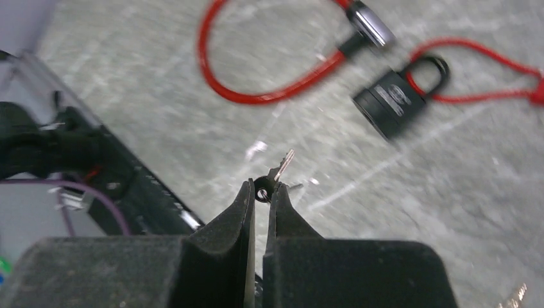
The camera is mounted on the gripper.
Prompt: Suppose the black padlock and the key at column 265, row 183 traded spots. Would the black padlock then be farther from the camera than the key at column 265, row 183?
Response: no

Prompt: When shrinking the frame from the right edge only, which survives the crop longest, the key at column 265, row 183 or the black padlock?
Response: the key

Prompt: If they were exactly equal in size, which would fill less of the frame: the black padlock or the key at column 265, row 183?
Response: the black padlock

Prompt: If fog creeps into the image from the bottom edge, which of the black padlock or the key at column 265, row 183 is swallowed first?
Response: the key

Prompt: Which way, left or right in the camera view, would the black padlock need to slide to close the horizontal gap with the key at column 265, row 183?
Response: left

Prompt: If the items were numbered upward starting from the bottom of the picture, which of the key at column 265, row 183 or the black padlock gets the larger number?
Response: the black padlock

